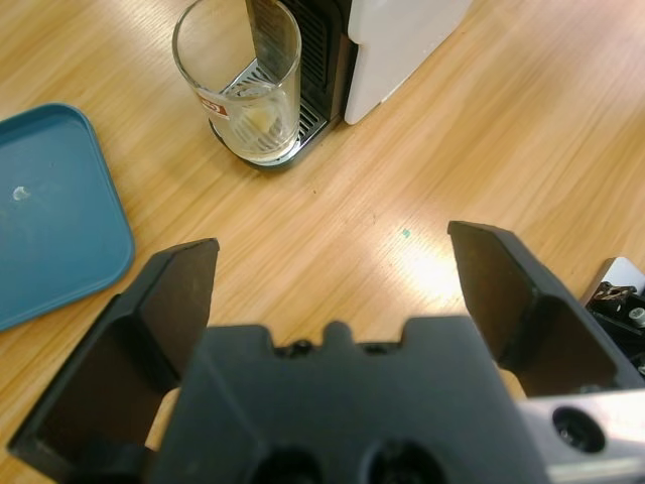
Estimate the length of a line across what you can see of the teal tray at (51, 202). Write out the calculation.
True span ≈ 17.0 cm
Edge pixels: (67, 106), (67, 304)
Span in the image = 304 - 106 = 198 px
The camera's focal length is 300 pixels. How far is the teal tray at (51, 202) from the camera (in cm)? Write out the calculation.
Distance from the camera = focal length · true span / span in the image = 300 · 17.0 / 198 = 25.8 cm
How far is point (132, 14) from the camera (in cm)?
27.8
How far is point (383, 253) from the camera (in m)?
0.273
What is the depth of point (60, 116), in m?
0.256
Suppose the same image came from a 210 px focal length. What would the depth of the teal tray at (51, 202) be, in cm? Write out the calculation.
Distance from the camera = focal length · true span / span in the image = 210 · 17.0 / 198 = 18.0 cm
